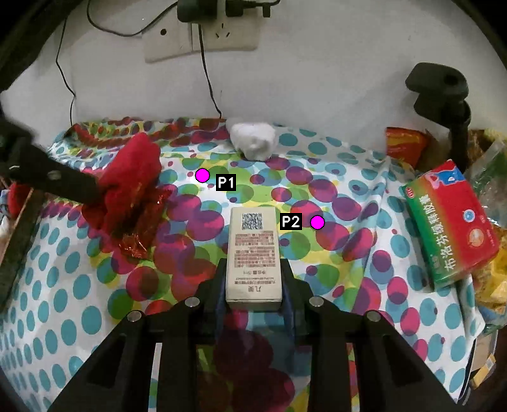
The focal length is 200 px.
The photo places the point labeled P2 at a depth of 15.5 cm.
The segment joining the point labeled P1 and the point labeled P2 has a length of 11.9 cm.
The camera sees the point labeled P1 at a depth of 19.1 cm.
